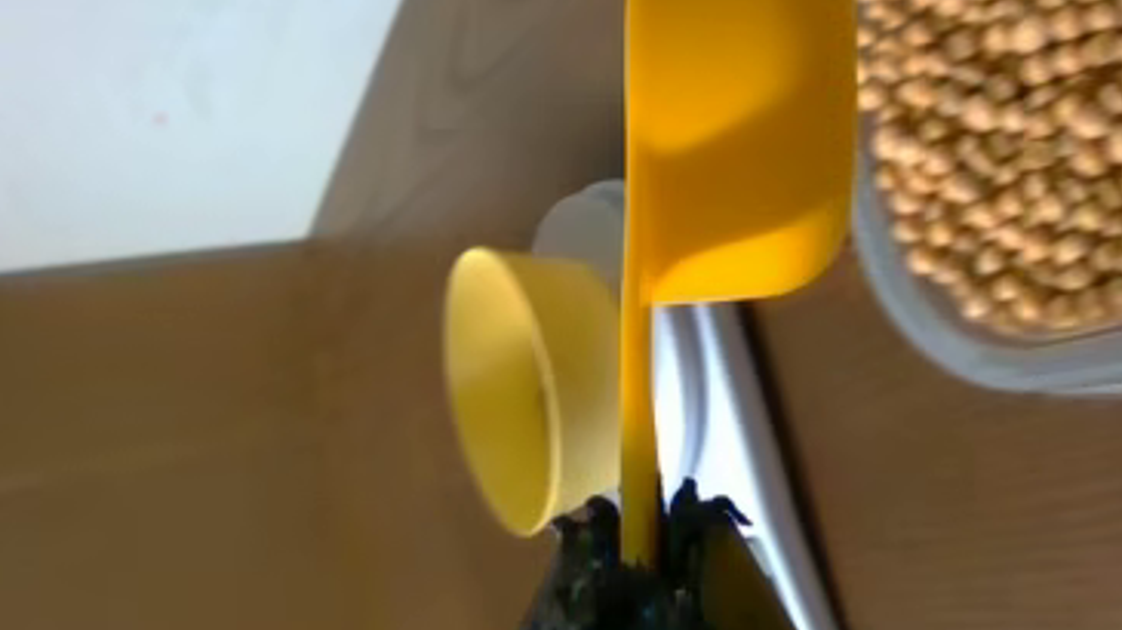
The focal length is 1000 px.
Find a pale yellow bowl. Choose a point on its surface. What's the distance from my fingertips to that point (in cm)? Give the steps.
Where the fingertips would meet: pixel (618, 600), depth ≈ 9.5 cm
Pale yellow bowl: pixel (530, 305), depth ≈ 37.1 cm
Forward = object depth - fingertip depth = 37.1 - 9.5 = 27.6 cm
Right of the fingertips ≈ -3.3 cm
Down from the fingertips ≈ -0.8 cm
Straight-line distance = √(forward² + right² + down²) = √(27.6² + (-3.3)² + (-0.8)²) = 27.8 cm
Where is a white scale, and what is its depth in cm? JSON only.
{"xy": [714, 425], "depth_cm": 37.9}
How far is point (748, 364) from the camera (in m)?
0.38
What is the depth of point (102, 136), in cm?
84.8
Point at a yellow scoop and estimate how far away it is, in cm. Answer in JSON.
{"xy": [714, 35], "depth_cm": 12.3}
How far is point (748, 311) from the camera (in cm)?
39.2
